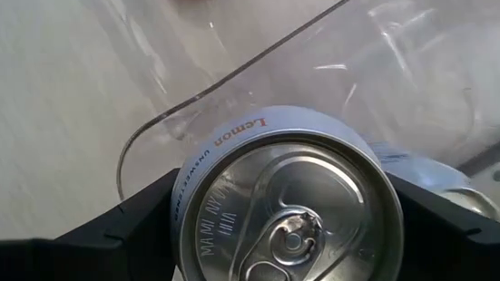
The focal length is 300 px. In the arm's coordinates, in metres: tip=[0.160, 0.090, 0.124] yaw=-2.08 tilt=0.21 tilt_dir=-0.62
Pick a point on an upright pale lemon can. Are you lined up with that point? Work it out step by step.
Upright pale lemon can: pixel (284, 211)
Where the gripper would land: (276, 180)
Error right in the image ≈ -0.003 m
Error up in the image ≈ 0.003 m
Image right, in the arm's axes = (cos(yaw), sin(yaw)) = (cos(-2.08), sin(-2.08)) = (-0.487, -0.873)
Image up, in the arm's axes = (-sin(yaw), cos(yaw)) = (0.873, -0.487)
Move = error right × image right + error up × image up = -0.003 × (-0.487, -0.873) + 0.003 × (0.873, -0.487) = (0.004, 0.001) m
New position = tip + move = (0.160, 0.090) + (0.004, 0.001) = (0.164, 0.091) m
Length of the move = √(0.004² + 0.001²) = 0.004 m
Lined up (within 0.02 m)? 0.004 < 0.02, so yes
